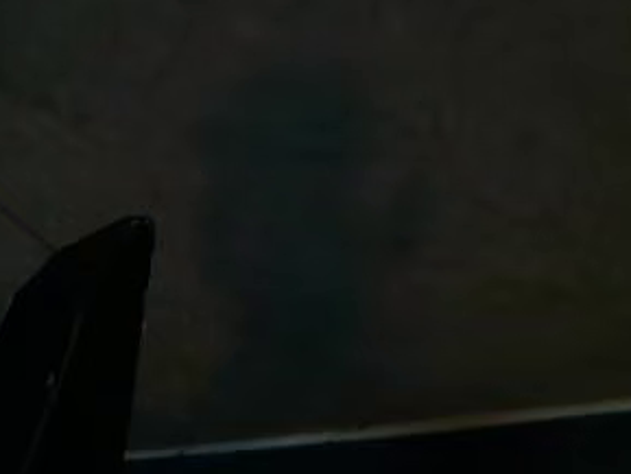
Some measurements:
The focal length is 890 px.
[INFO] estimated depth of the surface at (280, 9) (centimeters): 33.1
[INFO] which nearer the surface at (293, 287) or the surface at (525, 81): surface at (525, 81)
[INFO] the surface at (284, 243) depth (centimeters): 49.8
[INFO] the surface at (409, 241) vs the surface at (426, 108) farther: surface at (409, 241)
[INFO] the surface at (88, 79) camera depth (centimeters): 37.3
[INFO] the surface at (284, 243) → the surface at (280, 9) length (centimeters): 18.9
